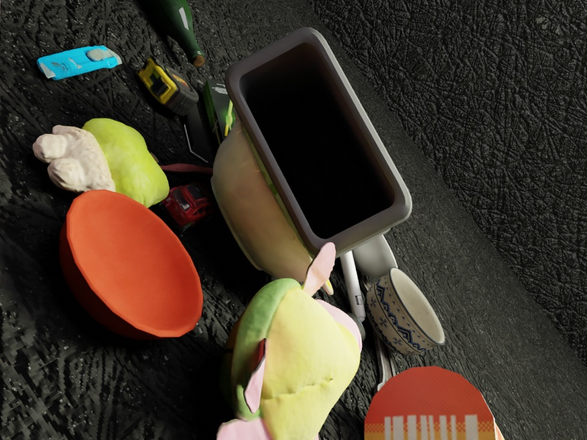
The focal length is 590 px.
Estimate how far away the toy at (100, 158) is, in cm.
47.9
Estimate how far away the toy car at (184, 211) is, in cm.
57.1
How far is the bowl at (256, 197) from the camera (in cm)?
61.5
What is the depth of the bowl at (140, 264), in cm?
42.3
